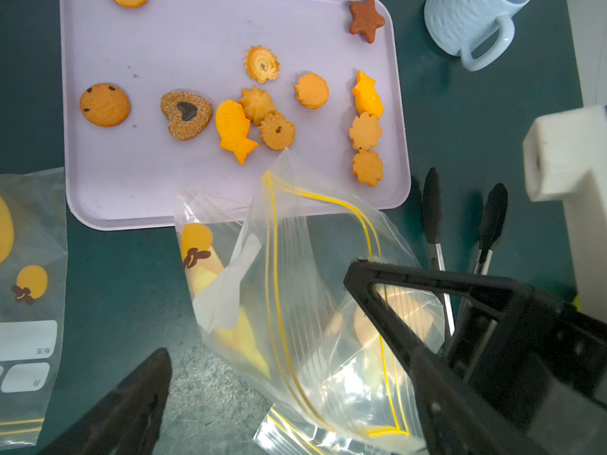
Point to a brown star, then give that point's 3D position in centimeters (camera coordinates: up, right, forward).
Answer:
(366, 19), at (25.1, 8.0, 33.4)

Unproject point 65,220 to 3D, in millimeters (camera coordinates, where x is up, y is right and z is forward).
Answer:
(6, -220, 229)

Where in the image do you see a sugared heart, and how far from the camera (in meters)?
(185,114), 0.266 meters

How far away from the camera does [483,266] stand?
36.5 cm

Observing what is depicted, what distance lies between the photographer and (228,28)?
0.29m

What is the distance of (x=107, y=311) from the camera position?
241 millimetres

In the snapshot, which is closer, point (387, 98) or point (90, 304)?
point (90, 304)

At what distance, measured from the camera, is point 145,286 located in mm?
252

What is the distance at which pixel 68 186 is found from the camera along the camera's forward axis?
0.762 feet

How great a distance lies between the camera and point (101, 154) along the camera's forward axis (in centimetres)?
24.5

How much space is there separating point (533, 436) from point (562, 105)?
0.58m

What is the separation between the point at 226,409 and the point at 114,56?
359 millimetres

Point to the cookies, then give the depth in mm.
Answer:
[255,104], 285 mm

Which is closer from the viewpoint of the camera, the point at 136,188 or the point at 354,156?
the point at 136,188

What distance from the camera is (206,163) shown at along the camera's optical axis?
0.28 metres

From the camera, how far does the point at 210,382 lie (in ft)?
0.87

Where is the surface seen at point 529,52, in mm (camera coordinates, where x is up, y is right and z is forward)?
(274, 375, 448)

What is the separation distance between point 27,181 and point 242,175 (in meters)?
0.19

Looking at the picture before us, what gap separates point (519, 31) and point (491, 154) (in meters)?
0.22

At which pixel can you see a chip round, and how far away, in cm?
(105,104), 24.5 cm

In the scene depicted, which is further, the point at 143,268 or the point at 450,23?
the point at 450,23

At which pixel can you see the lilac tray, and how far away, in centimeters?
[163, 56], 26.8 centimeters
